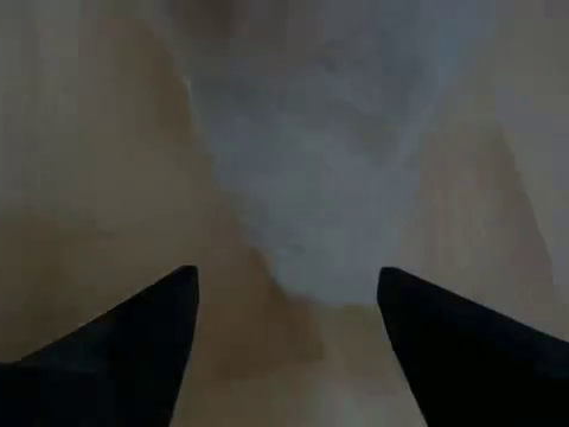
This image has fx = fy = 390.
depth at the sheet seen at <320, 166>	15.1 cm
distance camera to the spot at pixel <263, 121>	15.3 cm
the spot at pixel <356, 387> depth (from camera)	13.6 cm
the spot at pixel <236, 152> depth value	15.0 cm
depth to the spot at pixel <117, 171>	14.6 cm
